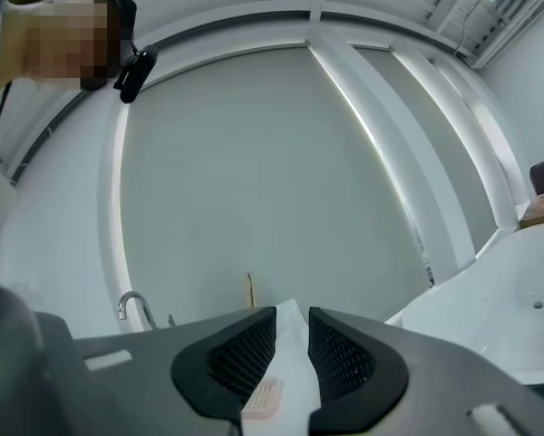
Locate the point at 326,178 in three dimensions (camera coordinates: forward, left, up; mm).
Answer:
(830, -276, 205)

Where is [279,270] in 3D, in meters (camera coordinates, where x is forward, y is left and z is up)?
(0.734, -0.030, -0.236)

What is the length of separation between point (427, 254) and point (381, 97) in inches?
38.70

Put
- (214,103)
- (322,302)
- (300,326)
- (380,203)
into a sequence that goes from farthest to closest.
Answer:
1. (214,103)
2. (380,203)
3. (322,302)
4. (300,326)

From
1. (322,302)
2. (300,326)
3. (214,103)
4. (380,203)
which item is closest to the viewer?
(300,326)

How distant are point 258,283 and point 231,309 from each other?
0.559 feet

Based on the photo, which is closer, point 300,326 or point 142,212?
point 300,326

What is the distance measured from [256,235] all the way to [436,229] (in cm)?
95.0

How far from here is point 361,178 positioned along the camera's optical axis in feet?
2.73

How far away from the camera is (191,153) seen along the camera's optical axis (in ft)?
2.86

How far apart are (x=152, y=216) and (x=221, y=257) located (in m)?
0.44

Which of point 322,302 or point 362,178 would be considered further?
point 362,178

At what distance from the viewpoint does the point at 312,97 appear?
3.152 ft

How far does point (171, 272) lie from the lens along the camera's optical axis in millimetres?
737

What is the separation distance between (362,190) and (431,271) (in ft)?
2.20

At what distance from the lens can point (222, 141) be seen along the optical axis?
88.5 centimetres

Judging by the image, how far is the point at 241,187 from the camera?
2.696 feet

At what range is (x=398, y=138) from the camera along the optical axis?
73.9cm

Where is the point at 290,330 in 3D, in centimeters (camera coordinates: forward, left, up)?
(39.8, -4.3, -30.4)

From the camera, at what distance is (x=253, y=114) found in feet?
3.03

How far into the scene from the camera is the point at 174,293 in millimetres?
715

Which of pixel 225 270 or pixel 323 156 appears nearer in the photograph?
pixel 225 270

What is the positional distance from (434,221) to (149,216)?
1502 mm
